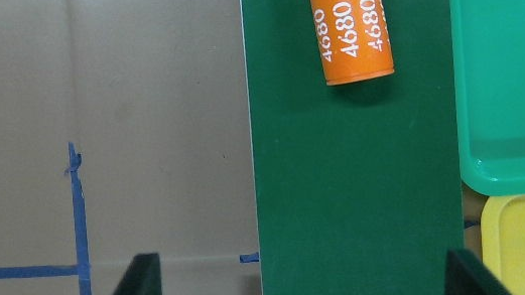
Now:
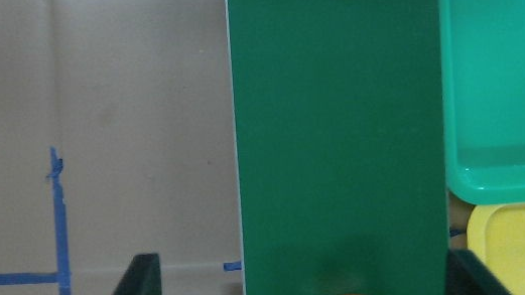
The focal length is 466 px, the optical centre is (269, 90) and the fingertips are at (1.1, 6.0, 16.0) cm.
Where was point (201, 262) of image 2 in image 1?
[217, 254]
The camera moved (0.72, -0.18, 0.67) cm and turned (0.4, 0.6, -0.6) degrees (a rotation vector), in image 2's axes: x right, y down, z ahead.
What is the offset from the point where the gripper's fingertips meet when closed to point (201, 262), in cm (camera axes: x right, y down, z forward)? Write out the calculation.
In image 1: (217, 254)
Lens distortion: small
Without the rotation = (217, 254) rotated by (-0.4, -0.6, 0.6) degrees = (210, 257)
Parallax in x = 210 - 201 = 9 px, too small to triangulate
Depth by eye ≈ 40.3 cm
Right of the camera = (x - centre x) × depth / focal length = (201 - 269) × 40.3 / 466 = -5.9 cm
Down from the camera = (y - centre y) × depth / focal length = (262 - 90) × 40.3 / 466 = 14.9 cm
Offset = (right, down, depth) - fingertips = (-5.9, 14.9, 40.3) - (1.1, 6.0, 16.0) = (-7.0, 8.9, 24.3) cm
Would closing now pinch that exact spot? no
